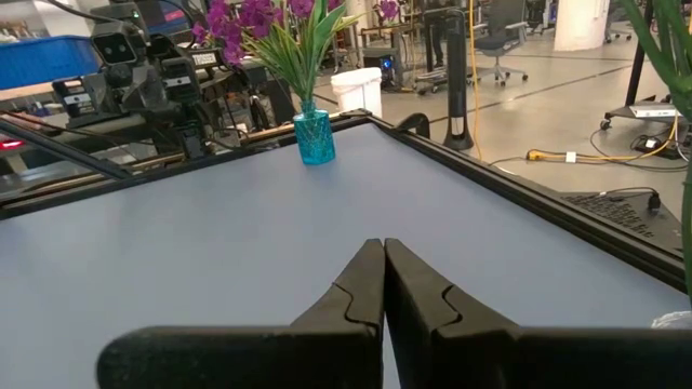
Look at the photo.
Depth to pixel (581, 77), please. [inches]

It's about 159.6 inches away.

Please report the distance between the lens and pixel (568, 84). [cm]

Maybe 406.4 centimeters.

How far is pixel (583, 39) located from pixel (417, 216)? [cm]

The distance is about 585.3 centimeters.

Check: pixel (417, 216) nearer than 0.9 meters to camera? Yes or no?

Yes

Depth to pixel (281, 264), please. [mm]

I'd say 372 millimeters.

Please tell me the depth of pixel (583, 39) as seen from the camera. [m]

It's 4.822 meters away.

